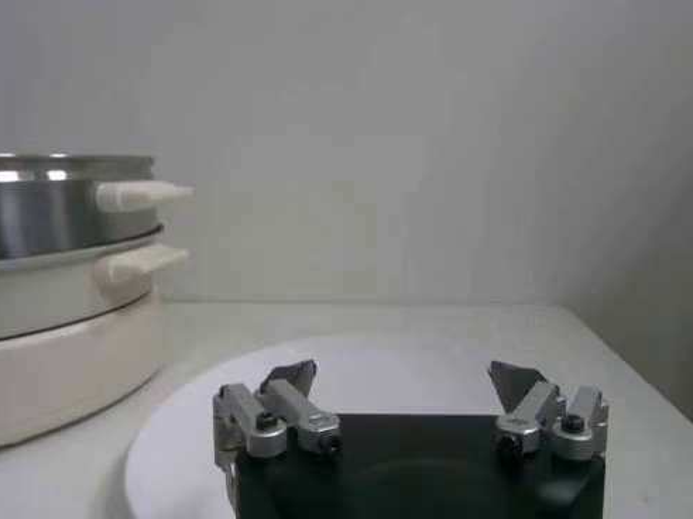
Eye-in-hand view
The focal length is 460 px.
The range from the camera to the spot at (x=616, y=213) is 63.8 centimeters.
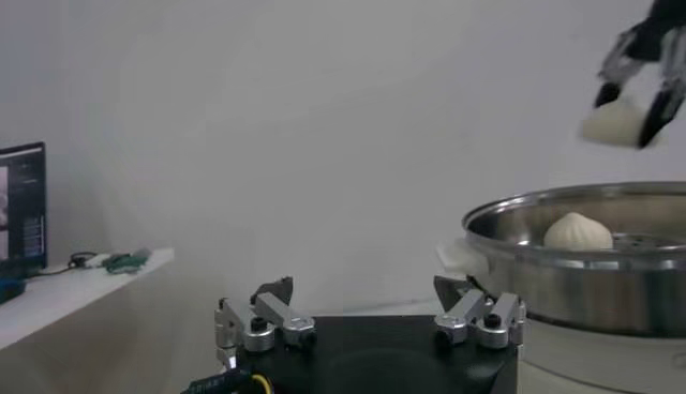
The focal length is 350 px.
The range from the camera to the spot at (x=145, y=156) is 73.7 centimeters.
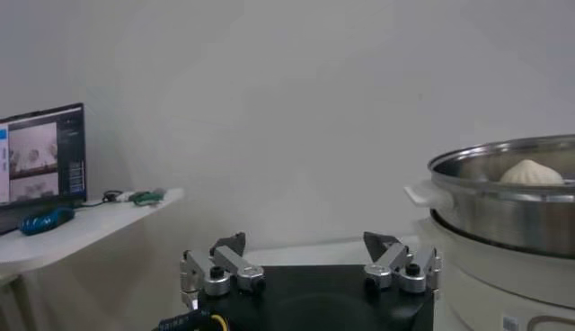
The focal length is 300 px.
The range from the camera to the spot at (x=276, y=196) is 76.3 centimeters.
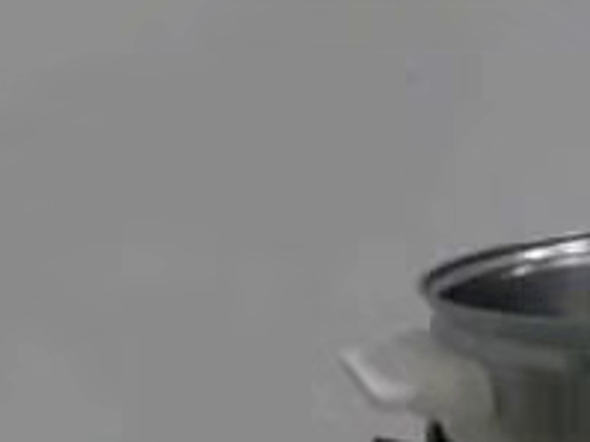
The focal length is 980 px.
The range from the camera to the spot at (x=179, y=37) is 68.7 centimeters.
